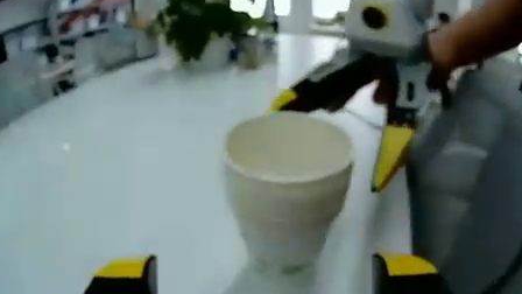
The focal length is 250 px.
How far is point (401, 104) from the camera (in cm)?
18.6
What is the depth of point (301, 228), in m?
0.121
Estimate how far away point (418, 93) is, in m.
0.180
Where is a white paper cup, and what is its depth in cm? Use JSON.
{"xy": [288, 159], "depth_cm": 15.2}
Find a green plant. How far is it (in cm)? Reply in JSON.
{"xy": [195, 16], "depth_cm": 62.1}
